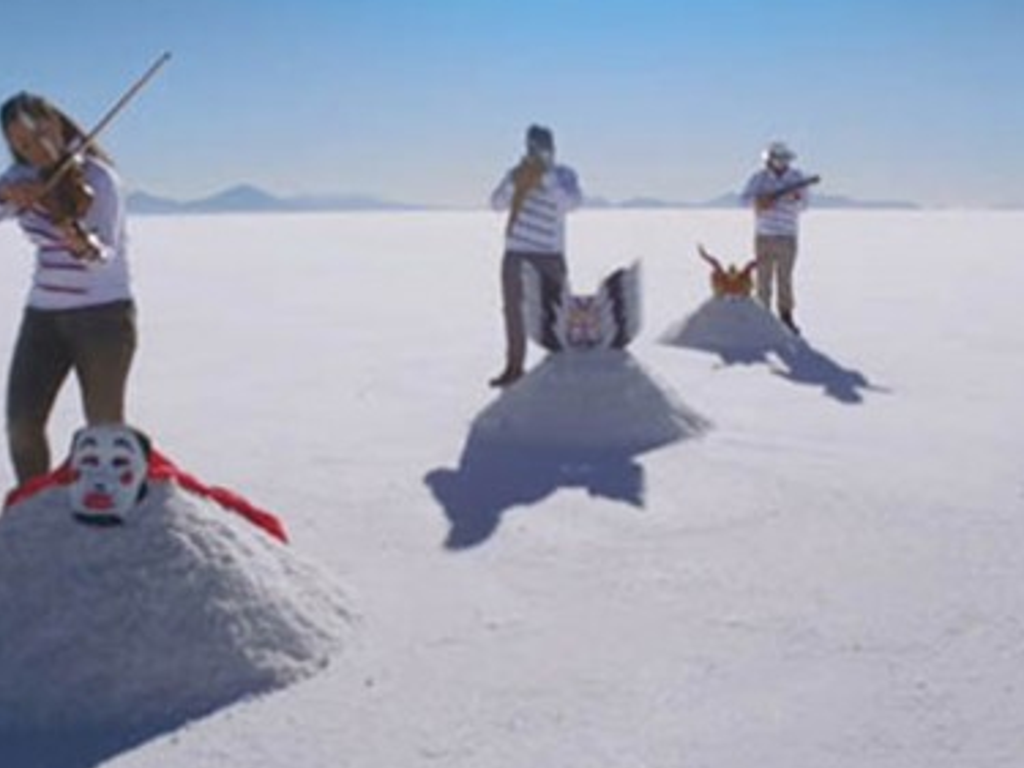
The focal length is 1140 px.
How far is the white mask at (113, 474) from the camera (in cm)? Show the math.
Edges: (108, 425), (108, 524)
Physical size ≈ 31.0 cm
Apparent size = 524 - 425 = 99 px
Depth = focal length * physical size / apparent size = 1140 * 31.0 / 99 = 357.0 cm
